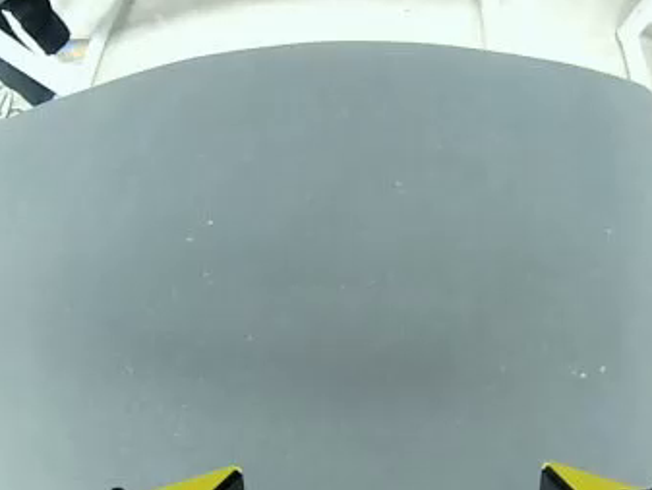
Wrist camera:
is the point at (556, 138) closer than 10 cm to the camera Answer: No.
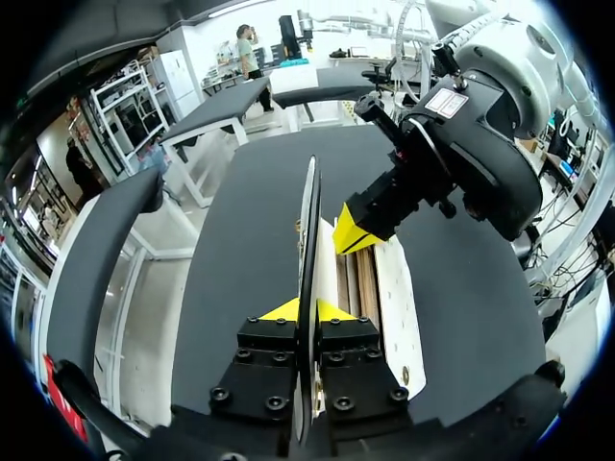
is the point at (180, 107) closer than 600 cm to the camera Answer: Yes.
